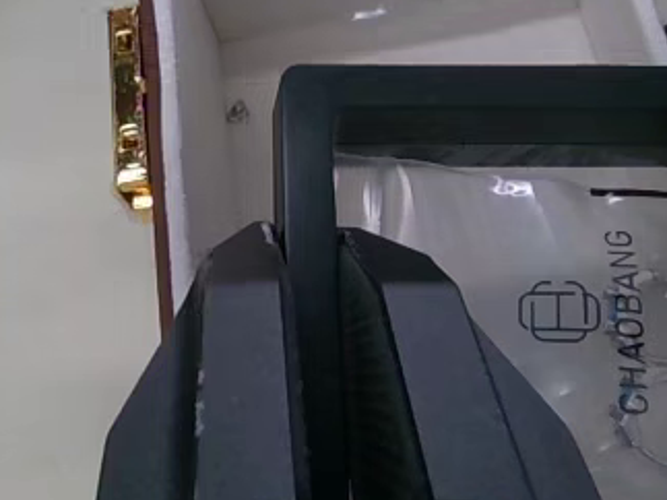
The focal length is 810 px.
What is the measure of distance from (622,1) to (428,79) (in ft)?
0.211

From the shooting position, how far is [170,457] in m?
0.065

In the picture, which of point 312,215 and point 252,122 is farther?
point 252,122

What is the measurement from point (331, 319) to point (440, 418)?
0.029 m

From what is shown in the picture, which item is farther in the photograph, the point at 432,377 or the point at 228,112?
the point at 228,112

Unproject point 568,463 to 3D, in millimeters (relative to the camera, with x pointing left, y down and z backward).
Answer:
(-18, 17, -68)

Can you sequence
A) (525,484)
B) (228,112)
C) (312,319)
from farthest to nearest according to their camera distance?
(228,112) → (312,319) → (525,484)

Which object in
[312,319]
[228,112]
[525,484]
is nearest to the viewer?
[525,484]

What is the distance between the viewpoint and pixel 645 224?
4.53 inches

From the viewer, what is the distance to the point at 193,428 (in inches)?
2.61

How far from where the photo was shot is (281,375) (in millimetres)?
71

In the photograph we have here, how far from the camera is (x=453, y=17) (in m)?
0.170

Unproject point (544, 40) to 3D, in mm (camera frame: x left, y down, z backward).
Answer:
(-43, -43, -167)

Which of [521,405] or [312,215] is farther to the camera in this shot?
[312,215]

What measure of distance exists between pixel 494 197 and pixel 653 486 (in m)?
0.041

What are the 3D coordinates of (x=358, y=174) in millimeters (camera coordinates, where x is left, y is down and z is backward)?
(-3, -10, -113)

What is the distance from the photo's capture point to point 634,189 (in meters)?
0.118

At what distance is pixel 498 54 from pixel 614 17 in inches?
0.92

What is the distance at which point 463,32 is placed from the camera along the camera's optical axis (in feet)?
0.556

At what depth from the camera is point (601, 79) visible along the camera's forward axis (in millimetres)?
110

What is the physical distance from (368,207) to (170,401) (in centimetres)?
5.1

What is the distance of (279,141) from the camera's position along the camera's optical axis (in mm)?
102
